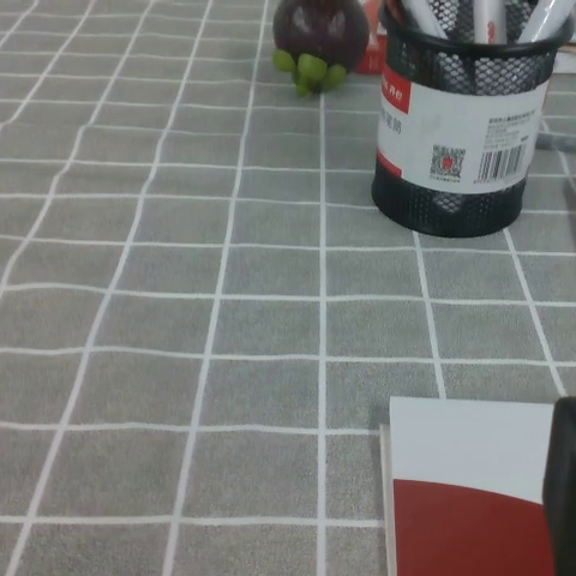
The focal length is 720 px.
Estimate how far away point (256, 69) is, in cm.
53.4
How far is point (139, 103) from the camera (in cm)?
48.4
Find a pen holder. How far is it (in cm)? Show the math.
Pixel: (461, 114)
Edge pixels: (380, 113), (538, 121)
Apparent size = √((538 − 380)² + (121 − 113)²) = 158 px
Actual size ≈ 7.6 cm
Depth = focal length × actual size / apparent size = 720 × 7.6 / 158 = 34.6 cm
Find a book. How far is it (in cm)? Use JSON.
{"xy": [463, 461], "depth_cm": 26.4}
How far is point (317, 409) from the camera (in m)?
0.285
